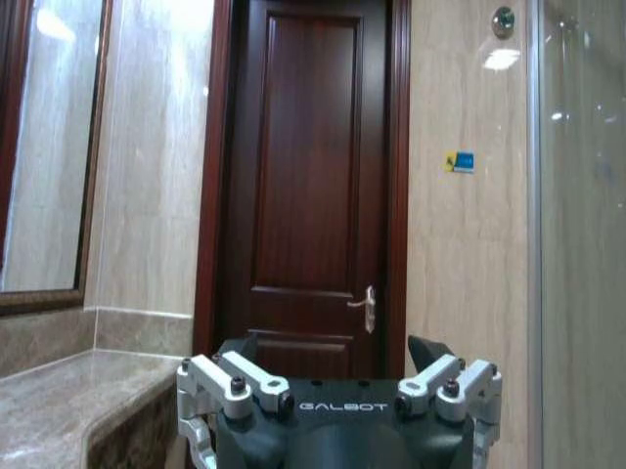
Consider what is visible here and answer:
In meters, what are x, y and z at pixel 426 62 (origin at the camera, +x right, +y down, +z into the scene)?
(0.451, -0.540, 1.335)

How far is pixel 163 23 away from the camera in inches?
51.67

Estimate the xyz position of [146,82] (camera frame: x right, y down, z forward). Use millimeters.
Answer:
(-706, -461, 1288)

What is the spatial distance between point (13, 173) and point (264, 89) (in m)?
1.00

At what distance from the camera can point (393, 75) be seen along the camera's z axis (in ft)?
4.33

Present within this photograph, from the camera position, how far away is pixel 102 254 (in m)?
1.21

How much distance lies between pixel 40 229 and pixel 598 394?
85.69 inches

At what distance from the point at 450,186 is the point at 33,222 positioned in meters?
1.63

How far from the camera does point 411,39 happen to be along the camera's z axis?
1342mm

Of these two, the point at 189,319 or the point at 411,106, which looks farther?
the point at 411,106

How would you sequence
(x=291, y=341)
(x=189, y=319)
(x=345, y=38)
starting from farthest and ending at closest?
(x=345, y=38) > (x=291, y=341) > (x=189, y=319)

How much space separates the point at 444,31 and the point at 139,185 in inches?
52.79

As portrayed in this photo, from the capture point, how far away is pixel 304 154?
137.1cm

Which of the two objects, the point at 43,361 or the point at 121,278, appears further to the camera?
the point at 121,278

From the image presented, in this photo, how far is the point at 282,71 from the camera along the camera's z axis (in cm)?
140.0

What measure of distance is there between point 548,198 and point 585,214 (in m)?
0.15

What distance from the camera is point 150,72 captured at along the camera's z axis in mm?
1293

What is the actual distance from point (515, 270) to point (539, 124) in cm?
46.3

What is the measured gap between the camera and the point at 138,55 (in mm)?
1297

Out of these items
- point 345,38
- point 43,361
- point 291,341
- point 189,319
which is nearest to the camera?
point 43,361

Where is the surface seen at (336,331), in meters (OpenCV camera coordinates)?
(0.073, 0.302, 1.309)

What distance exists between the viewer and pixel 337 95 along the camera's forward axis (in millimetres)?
1398

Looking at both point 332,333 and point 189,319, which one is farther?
point 332,333
